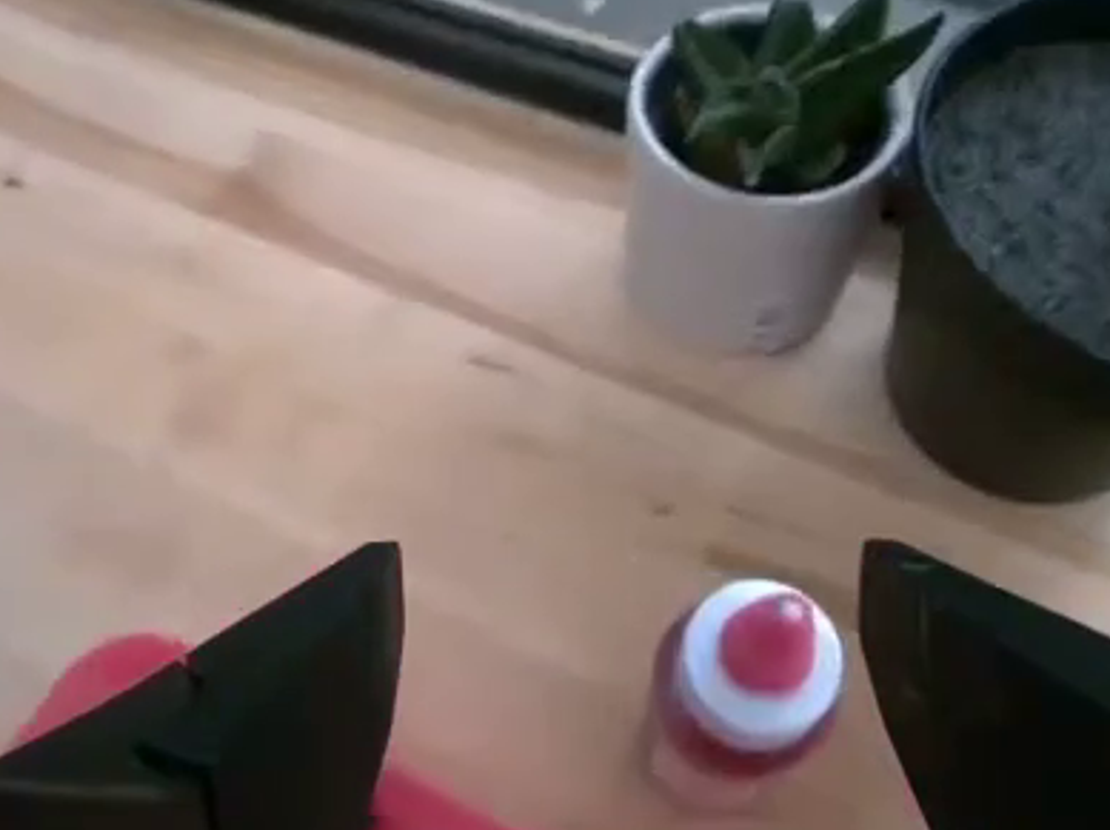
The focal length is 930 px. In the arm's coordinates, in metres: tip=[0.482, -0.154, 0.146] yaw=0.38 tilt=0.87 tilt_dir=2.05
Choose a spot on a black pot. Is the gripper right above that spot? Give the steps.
Black pot: pixel (1037, 417)
Going straight down, the gripper lands at: (660, 700)
Offset right in the picture ≈ 0.090 m
Offset up in the picture ≈ 0.067 m
Picture right, in the arm's axes = (cos(yaw), sin(yaw)) = (cos(0.38), sin(0.38)) = (0.929, 0.371)
Picture up, in the arm's axes = (-sin(yaw), cos(yaw)) = (-0.371, 0.929)
Move = offset right * picture right + offset up * picture up = 0.090 * (0.929, 0.371) + 0.067 * (-0.371, 0.929) = (0.059, 0.096) m
Goal = tip + move = (0.482, -0.154) + (0.059, 0.096) = (0.541, -0.058) m
Length of the move = sqrt(0.059^2 + 0.096^2) = 0.113 m
Lined up (within 0.02 m)? 0.113 >= 0.02, so no
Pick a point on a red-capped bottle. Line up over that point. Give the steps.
Red-capped bottle: pixel (751, 648)
Going straight down, the gripper lands at: (660, 700)
Offset right in the picture ≈ 0.015 m
Offset up in the picture ≈ 0.004 m
Picture right, in the arm's axes = (cos(yaw), sin(yaw)) = (cos(0.38), sin(0.38)) = (0.929, 0.371)
Picture up, in the arm's axes = (-sin(yaw), cos(yaw)) = (-0.371, 0.929)
Move = offset right * picture right + offset up * picture up = 0.015 * (0.929, 0.371) + 0.004 * (-0.371, 0.929) = (0.012, 0.009) m
Goal = tip + move = (0.482, -0.154) + (0.012, 0.009) = (0.494, -0.145) m
Length of the move = sqrt(0.012^2 + 0.009^2) = 0.015 m
Already lined up (within 0.02 m)? 0.015 < 0.02, so yes
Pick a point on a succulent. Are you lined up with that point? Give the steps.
Succulent: pixel (783, 78)
Going straight down, the gripper lands at: (660, 700)
Offset right in the picture ≈ 0.039 m
Offset up in the picture ≈ 0.149 m
Picture right, in the arm's axes = (cos(yaw), sin(yaw)) = (cos(0.38), sin(0.38)) = (0.929, 0.371)
Picture up, in the arm's axes = (-sin(yaw), cos(yaw)) = (-0.371, 0.929)
Move = offset right * picture right + offset up * picture up = 0.039 * (0.929, 0.371) + 0.149 * (-0.371, 0.929) = (-0.019, 0.153) m
Goal = tip + move = (0.482, -0.154) + (-0.019, 0.153) = (0.463, -0.001) m
Length of the move = sqrt((-0.019)^2 + 0.153^2) = 0.154 m
Lined up (within 0.02 m)? 0.154 >= 0.02, so no
